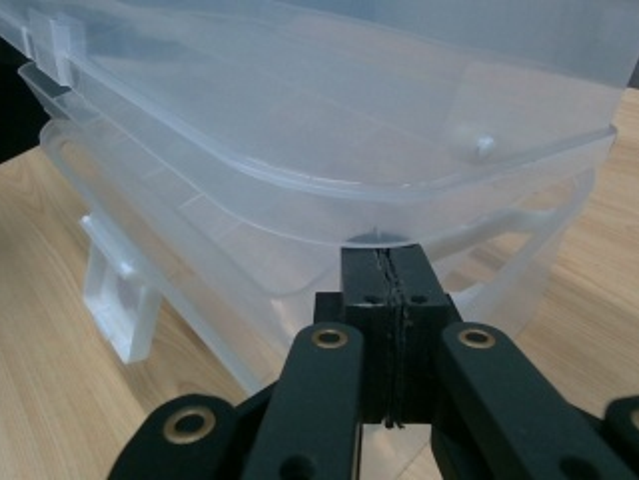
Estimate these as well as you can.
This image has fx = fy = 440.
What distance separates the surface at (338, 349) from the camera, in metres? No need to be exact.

about 0.07 metres

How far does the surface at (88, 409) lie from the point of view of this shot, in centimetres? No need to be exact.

about 27 centimetres

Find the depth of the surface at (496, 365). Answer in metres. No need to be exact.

about 0.06 metres

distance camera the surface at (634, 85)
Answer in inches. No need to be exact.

about 55 inches

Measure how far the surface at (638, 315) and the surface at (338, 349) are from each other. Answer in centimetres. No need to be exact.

about 26 centimetres

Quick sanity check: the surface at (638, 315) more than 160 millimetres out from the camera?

yes

